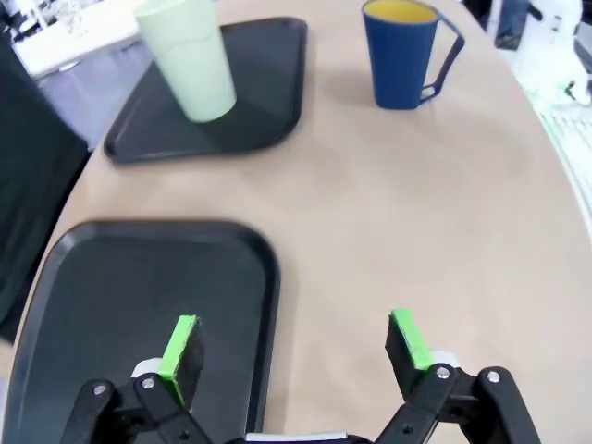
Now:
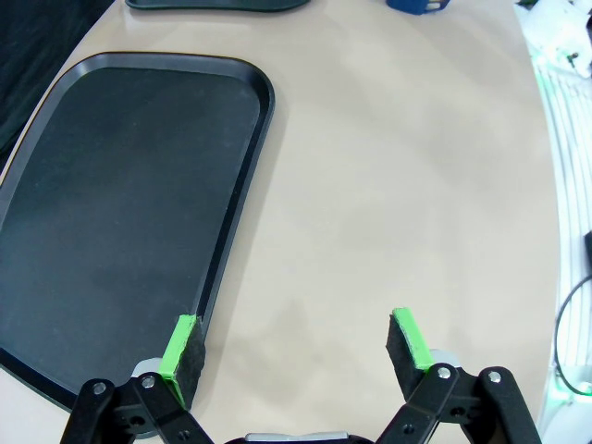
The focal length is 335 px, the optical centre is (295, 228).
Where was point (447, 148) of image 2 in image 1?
[479, 270]
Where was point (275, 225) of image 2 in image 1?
[305, 412]
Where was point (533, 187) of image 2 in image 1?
[576, 277]
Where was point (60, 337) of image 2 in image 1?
out of view
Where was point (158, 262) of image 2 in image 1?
out of view
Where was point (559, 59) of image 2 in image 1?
[557, 96]
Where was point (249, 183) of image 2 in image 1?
[269, 373]
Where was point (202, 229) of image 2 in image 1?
[227, 427]
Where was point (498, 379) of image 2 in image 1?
on the gripper
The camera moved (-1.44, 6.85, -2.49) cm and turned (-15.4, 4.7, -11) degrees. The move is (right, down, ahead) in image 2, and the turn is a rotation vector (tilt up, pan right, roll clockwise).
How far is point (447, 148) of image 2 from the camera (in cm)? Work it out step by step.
In image 1: (479, 270)
Lens distortion: too large to triangulate
Depth by eye ~ 28.8 cm
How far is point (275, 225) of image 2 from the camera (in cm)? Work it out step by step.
In image 1: (305, 412)
Lens distortion: too large to triangulate
Depth by eye ~ 26.1 cm
